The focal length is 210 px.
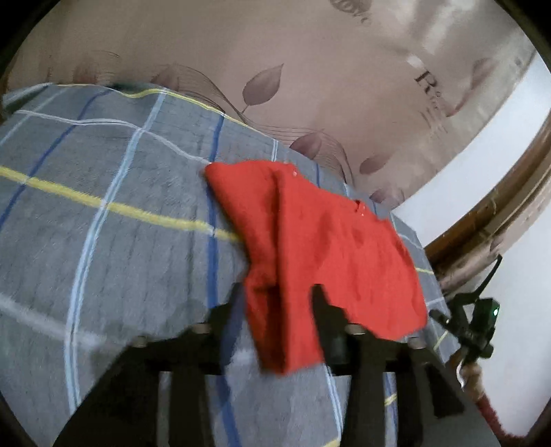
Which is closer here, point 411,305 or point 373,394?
point 373,394

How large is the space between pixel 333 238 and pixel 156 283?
0.209 meters

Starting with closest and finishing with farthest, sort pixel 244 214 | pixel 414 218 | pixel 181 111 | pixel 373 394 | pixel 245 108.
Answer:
pixel 373 394
pixel 244 214
pixel 181 111
pixel 245 108
pixel 414 218

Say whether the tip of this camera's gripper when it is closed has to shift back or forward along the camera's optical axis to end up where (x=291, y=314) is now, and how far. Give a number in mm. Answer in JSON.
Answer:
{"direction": "forward", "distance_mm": 37}

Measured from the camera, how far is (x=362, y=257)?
0.287 metres

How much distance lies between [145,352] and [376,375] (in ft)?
0.272

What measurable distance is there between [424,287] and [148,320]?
61.6 cm

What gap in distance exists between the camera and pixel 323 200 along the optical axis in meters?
0.358

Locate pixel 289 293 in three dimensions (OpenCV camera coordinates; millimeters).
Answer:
(11, 52, 173)

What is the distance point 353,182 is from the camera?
47.4cm

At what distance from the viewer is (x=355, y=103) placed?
309mm

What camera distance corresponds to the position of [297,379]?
5.78 inches

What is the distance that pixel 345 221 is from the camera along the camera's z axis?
0.361 metres

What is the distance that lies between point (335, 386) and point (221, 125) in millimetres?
366

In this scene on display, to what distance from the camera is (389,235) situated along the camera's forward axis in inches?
16.52

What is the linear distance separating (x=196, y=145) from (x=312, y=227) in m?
0.186

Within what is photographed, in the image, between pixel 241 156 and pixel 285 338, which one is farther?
pixel 241 156

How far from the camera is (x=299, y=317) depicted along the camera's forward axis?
174mm

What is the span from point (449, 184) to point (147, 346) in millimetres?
807

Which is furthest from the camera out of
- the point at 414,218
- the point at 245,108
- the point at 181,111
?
the point at 414,218

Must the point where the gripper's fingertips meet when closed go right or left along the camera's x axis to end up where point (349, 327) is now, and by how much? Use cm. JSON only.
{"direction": "right", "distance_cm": 3.2}

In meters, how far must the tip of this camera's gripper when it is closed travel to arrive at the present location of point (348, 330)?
0.061

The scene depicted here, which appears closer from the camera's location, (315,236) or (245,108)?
(315,236)

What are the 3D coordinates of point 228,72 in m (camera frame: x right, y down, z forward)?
(-0.073, -0.245, 0.254)

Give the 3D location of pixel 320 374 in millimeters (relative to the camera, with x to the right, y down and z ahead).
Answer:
(41, 133, 162)

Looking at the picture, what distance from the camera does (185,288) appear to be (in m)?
0.144

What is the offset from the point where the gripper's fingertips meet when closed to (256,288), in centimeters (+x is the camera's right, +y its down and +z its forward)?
(-1.6, 1.2, 3.9)
